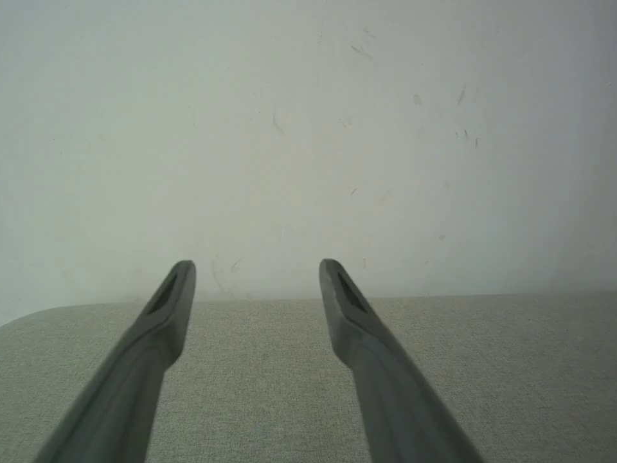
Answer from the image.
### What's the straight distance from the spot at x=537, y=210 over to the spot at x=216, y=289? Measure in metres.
0.585 metres

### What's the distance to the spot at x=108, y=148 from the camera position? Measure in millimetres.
437 millimetres

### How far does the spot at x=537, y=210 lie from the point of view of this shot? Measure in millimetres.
589 millimetres

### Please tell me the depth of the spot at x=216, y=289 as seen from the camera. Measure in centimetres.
57.6 centimetres

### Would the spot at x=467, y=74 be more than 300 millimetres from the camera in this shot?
yes

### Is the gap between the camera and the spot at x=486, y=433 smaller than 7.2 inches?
no

